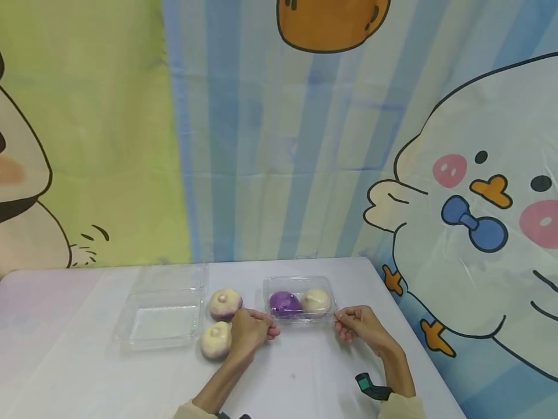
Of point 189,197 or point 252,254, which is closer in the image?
point 189,197

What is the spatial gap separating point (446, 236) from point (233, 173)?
0.513 m

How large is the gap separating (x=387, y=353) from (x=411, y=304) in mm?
269

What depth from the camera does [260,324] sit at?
1.753 feet

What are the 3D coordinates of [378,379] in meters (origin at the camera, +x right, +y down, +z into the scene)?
(0.215, 0.408, 0.590)

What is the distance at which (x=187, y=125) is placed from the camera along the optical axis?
51.5cm

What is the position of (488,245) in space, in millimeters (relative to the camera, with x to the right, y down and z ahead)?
(409, 77, 537)

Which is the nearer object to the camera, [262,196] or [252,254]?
[262,196]

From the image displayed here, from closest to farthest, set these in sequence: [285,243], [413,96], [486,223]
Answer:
1. [486,223]
2. [413,96]
3. [285,243]

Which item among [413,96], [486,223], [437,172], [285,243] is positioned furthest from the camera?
[285,243]

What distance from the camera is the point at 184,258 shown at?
75.6cm

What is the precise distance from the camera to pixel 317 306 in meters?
0.645

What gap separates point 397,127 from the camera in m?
0.637

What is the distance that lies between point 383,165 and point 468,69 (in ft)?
0.863

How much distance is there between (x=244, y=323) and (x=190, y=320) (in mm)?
167

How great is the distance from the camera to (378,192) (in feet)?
2.438

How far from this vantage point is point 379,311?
71.6 centimetres

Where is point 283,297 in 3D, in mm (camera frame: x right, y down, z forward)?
(11, 234, 655)

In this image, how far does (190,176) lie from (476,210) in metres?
0.602

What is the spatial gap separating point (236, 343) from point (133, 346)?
0.238 m

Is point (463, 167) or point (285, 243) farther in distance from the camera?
point (285, 243)

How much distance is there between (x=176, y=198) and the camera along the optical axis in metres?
0.617

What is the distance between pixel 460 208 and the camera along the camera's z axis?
0.601 m
